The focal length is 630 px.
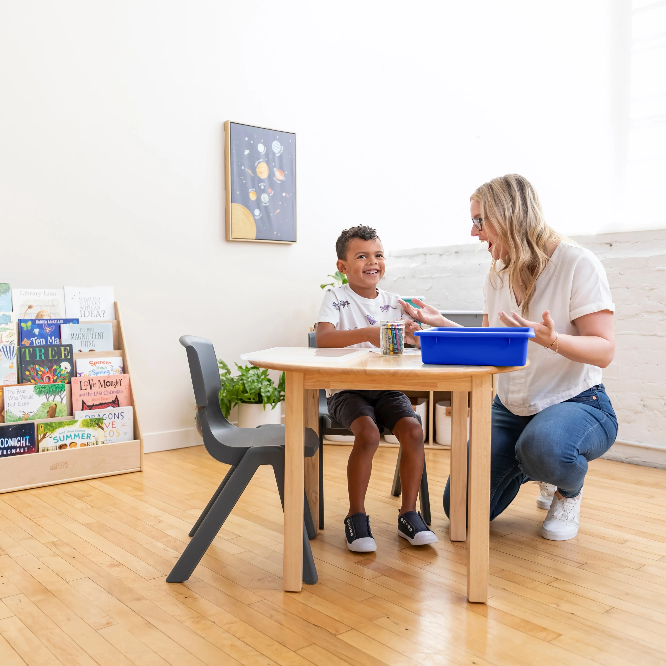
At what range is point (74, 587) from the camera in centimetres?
171

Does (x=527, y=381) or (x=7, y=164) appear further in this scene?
(x=7, y=164)

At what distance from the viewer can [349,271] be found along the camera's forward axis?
2318 mm

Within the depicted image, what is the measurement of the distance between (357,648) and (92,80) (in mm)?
2875

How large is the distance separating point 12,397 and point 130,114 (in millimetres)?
1526

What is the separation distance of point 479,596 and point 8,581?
128 centimetres

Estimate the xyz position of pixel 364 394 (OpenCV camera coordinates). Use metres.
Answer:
(0.11, 0.21, 2.19)

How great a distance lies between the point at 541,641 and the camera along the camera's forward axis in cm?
141

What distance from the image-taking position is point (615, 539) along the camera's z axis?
6.82 ft

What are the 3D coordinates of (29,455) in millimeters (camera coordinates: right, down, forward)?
(-1304, 524, 2711)

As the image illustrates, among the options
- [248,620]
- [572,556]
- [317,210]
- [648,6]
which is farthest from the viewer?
[317,210]

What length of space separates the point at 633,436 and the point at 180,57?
3.05m

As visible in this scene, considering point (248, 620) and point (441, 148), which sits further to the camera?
point (441, 148)

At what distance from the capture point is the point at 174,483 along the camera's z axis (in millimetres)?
2777

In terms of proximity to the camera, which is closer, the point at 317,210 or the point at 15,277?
the point at 15,277

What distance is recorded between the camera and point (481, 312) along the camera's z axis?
135 inches

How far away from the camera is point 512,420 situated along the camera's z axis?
2135 millimetres

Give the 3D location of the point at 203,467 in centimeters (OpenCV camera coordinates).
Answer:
(-63, 65, 306)

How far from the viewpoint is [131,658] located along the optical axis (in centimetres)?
135

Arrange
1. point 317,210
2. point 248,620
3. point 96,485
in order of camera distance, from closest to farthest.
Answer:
point 248,620 < point 96,485 < point 317,210

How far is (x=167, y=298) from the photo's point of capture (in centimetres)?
343

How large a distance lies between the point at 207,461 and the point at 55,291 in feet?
3.63

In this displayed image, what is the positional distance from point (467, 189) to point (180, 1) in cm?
207
